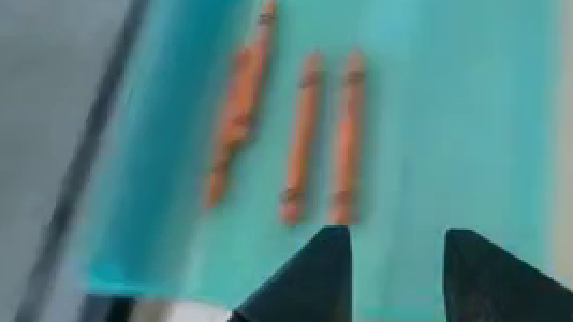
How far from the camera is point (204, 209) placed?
1.169 feet

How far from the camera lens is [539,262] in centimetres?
26.4

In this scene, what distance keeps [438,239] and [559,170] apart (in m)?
0.057

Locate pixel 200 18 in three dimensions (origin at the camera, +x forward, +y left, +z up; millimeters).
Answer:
(372, 45, 76)

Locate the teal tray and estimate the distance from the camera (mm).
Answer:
(460,3), 327 mm

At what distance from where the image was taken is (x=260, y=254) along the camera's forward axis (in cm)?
33.1

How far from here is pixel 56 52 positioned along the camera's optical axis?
1.981 metres

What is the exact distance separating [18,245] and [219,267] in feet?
5.096

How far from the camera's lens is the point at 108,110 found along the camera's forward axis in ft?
5.808

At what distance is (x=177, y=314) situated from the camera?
347 millimetres

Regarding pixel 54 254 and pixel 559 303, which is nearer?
pixel 559 303

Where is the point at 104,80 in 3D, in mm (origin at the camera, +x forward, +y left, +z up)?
(1825, 467, 209)

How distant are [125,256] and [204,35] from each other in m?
0.126

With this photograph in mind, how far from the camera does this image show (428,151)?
30.7cm

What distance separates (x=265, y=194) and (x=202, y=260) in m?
0.045

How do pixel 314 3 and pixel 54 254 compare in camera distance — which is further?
pixel 54 254

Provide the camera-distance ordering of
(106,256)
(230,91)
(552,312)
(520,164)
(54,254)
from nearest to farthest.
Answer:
(552,312)
(520,164)
(106,256)
(230,91)
(54,254)

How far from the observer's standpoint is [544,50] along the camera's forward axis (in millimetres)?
296
